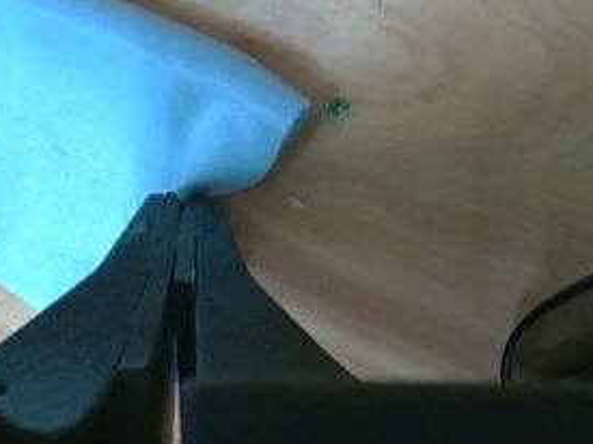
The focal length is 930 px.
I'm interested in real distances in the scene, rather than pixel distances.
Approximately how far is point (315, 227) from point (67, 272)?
0.050 m

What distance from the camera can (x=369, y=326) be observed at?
149mm

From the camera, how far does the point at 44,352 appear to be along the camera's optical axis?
0.278ft

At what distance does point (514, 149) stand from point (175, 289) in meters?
0.051

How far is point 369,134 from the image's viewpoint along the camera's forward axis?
0.134 m

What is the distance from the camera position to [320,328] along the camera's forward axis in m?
0.154

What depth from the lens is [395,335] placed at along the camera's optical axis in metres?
0.148

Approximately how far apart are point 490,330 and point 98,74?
0.071 metres

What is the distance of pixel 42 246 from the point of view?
168 mm

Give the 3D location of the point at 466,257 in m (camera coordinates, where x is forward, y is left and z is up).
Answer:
(0.137, -0.024, -0.005)

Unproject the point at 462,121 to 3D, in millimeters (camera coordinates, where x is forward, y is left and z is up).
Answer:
(127, -22, 14)

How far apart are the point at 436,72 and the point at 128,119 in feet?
0.165

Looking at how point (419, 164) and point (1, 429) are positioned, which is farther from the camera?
point (419, 164)

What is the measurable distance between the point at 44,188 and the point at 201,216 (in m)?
0.043

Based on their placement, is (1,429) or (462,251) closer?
(1,429)

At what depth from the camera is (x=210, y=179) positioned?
0.474 feet

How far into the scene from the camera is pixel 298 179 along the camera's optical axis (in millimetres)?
142

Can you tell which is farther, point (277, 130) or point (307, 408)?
point (277, 130)

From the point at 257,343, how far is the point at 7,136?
0.089 m

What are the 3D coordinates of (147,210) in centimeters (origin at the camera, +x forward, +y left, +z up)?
(13.6, 2.2, 0.2)

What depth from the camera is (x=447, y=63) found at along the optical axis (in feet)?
0.406
